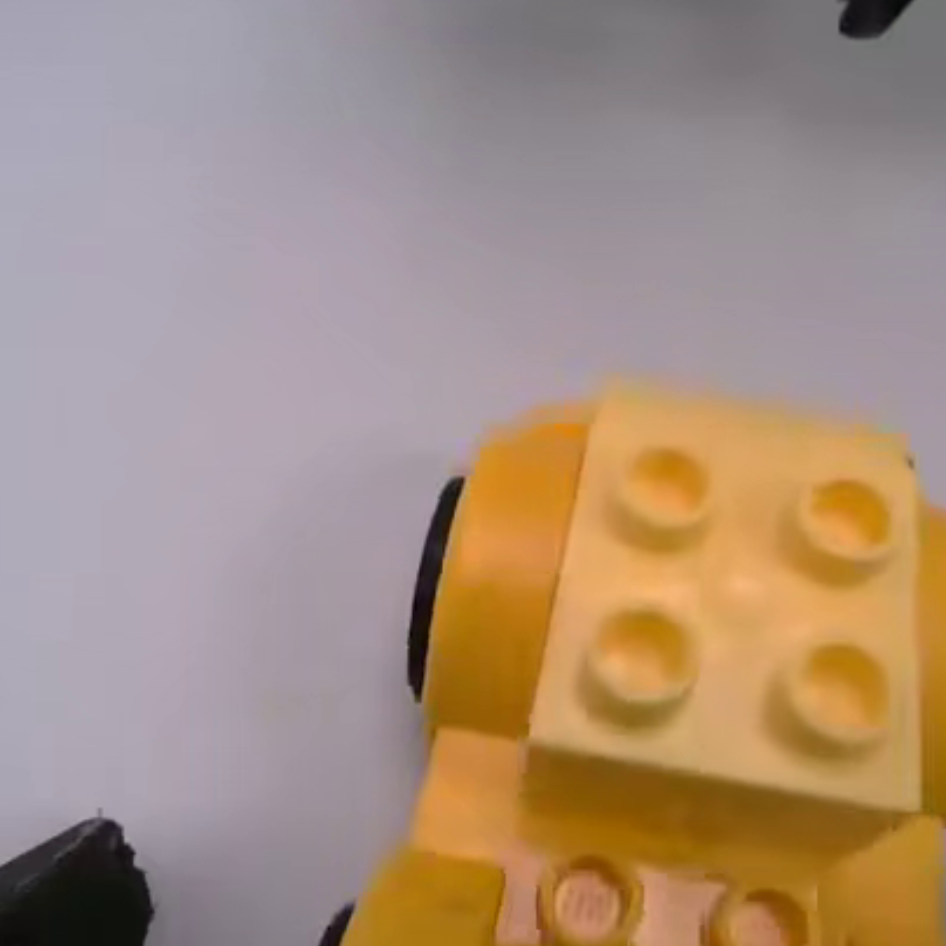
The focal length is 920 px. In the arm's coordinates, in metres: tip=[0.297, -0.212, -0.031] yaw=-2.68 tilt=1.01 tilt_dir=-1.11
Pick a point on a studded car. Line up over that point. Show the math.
Studded car: pixel (717, 759)
Spot straight below the gripper: (579, 876)
Gap right in the picture ~ 0.010 m
Gap up in the picture ~ 0.000 m
Picture right, in the arm's axes = (cos(yaw), sin(yaw)) = (cos(-2.68), sin(-2.68)) = (-0.895, -0.445)
Picture up, in the arm's axes = (-sin(yaw), cos(yaw)) = (0.445, -0.895)
Move = gap right * picture right + gap up * picture up = 0.010 * (-0.895, -0.445) + 0.000 * (0.445, -0.895) = (-0.009, -0.004) m
New position = tip + move = (0.297, -0.212) + (-0.009, -0.004) = (0.288, -0.216) m
Distance to move = sqrt((-0.009)**2 + (-0.004)**2) = 0.010 m
Lined up before moving (within 0.02 m)? 0.010 < 0.02, so yes
